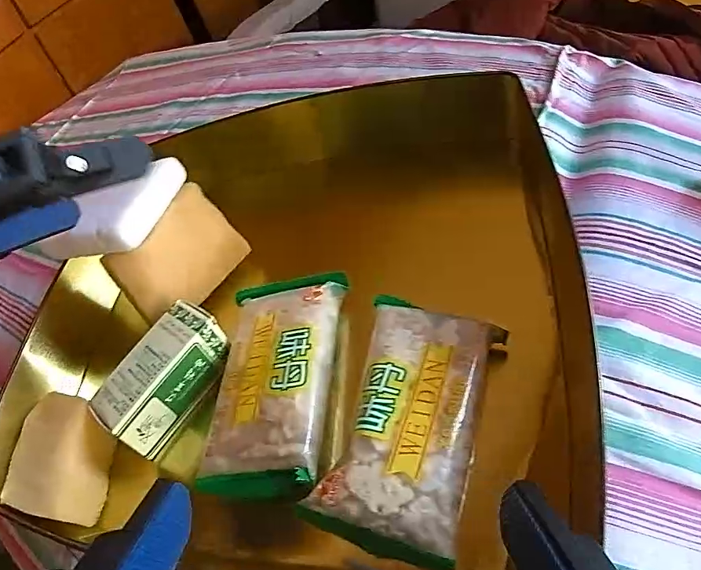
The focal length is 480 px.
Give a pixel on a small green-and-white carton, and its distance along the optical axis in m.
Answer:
(161, 387), 0.201 m

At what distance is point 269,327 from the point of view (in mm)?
218

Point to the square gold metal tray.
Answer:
(569,305)

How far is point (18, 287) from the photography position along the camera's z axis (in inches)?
14.83

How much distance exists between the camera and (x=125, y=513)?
200 mm

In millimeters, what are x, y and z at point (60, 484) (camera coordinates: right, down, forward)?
(-133, 87, 178)

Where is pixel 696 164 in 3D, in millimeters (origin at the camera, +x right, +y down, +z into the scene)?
(227, -89, 254)

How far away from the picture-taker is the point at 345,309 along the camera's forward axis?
0.801ft

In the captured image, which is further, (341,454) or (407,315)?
(407,315)

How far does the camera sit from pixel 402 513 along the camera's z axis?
145mm

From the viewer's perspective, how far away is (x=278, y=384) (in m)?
0.191

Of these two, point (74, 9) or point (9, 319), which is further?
point (74, 9)

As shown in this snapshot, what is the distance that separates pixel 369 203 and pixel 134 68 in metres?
0.626

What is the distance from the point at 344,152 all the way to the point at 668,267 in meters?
0.217

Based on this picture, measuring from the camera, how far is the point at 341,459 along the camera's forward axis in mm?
165

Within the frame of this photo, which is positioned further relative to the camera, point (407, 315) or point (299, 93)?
point (299, 93)

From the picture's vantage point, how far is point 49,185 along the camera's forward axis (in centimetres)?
13.5

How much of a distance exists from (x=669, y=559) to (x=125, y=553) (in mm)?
180

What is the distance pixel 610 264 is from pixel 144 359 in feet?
0.764
